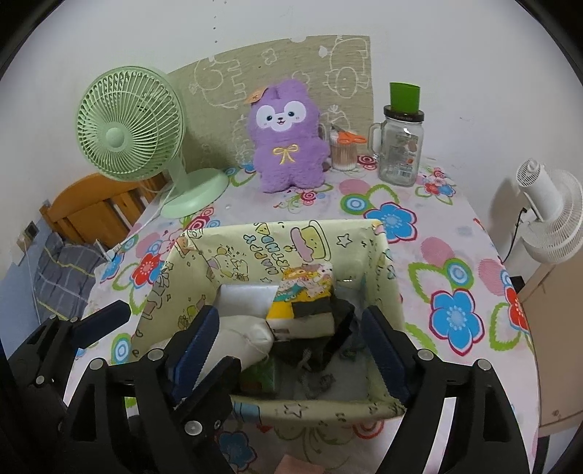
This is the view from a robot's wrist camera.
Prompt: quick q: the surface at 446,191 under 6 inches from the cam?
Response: no

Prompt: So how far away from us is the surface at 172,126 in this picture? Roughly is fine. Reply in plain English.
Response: The surface at 172,126 sits about 11 inches away.

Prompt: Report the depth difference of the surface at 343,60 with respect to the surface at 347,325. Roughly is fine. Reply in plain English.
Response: My estimate is 5 inches.

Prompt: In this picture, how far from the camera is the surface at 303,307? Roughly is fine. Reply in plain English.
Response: I'd estimate 7 inches.

